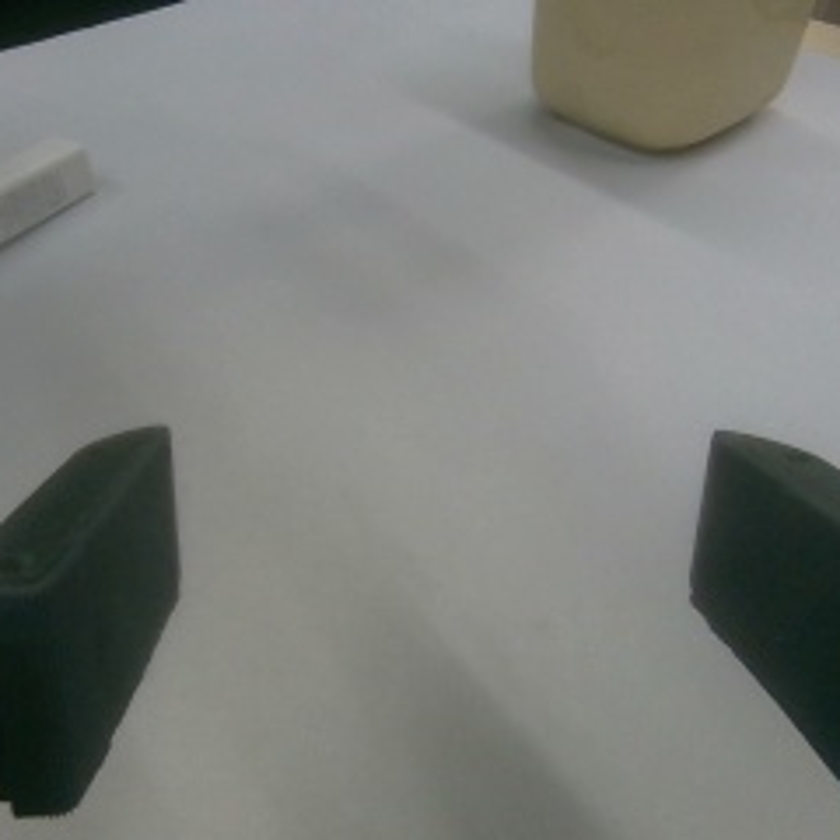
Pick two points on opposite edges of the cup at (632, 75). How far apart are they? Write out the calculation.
True size ≈ 9.7 cm
Endpoints: (533, 75), (789, 75)
Size in pixels = 789 − 533 = 256 px
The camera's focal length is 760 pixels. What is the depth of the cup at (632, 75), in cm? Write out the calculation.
Depth = focal length × true size ÷ size in pixels = 760 × 9.7 ÷ 256 = 28.8 cm
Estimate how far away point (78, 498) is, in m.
0.08
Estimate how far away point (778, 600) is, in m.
0.08
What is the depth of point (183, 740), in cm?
14.8
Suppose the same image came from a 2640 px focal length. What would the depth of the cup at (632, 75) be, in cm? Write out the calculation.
Depth = focal length × true size ÷ size in pixels = 2640 × 9.7 ÷ 256 = 100.0 cm
